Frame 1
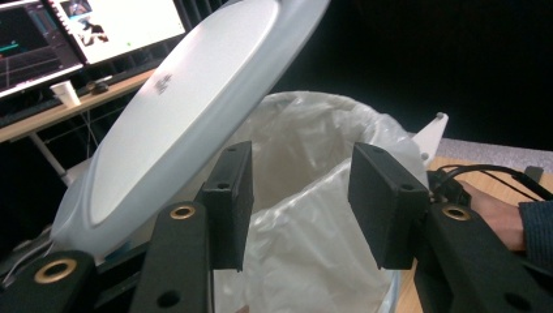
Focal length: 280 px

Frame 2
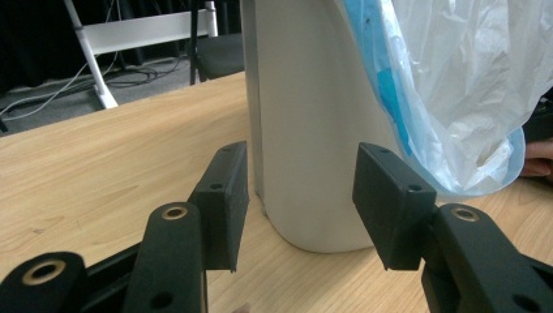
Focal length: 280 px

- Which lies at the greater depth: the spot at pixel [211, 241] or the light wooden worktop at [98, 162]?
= light wooden worktop at [98, 162]
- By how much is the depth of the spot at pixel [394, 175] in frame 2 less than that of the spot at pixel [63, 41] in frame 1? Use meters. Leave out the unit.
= 1.31
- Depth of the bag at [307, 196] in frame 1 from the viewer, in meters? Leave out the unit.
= 0.15
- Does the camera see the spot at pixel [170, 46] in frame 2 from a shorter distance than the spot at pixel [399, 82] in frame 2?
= no
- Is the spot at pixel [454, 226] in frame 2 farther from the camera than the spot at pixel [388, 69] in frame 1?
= no
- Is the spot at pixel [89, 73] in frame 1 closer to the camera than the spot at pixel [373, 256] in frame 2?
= no
